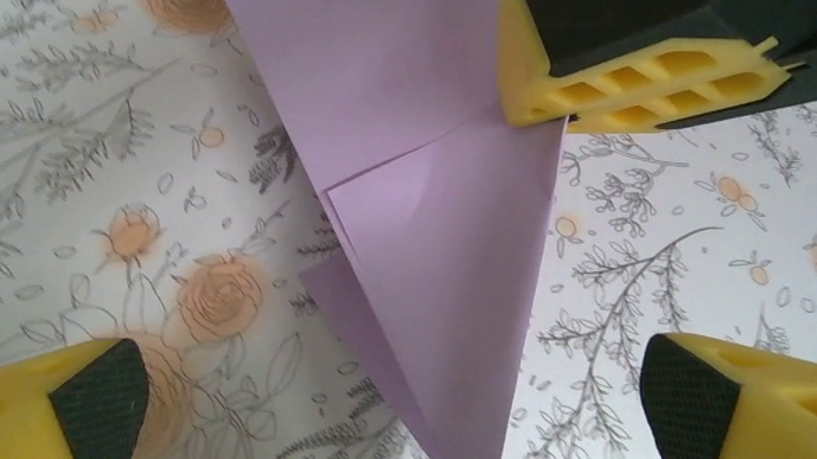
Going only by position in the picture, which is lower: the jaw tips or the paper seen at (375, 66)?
the jaw tips
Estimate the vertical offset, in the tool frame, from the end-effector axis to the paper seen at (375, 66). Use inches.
up: 0.9
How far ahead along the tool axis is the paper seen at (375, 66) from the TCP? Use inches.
4.1
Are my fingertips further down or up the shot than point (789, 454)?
up
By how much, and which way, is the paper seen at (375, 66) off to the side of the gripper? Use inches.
left: 0.2
